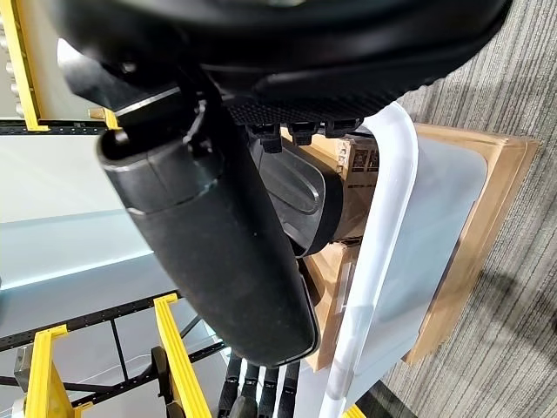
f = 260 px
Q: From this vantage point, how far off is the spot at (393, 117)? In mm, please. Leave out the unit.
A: 237
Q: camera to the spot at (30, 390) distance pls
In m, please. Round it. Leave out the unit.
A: 0.73
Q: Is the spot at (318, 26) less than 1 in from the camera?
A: No.
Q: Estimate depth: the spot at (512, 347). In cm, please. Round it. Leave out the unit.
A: 53
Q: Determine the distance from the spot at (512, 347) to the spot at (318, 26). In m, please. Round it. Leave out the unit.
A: 0.75
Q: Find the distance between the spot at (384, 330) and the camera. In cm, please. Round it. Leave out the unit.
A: 38
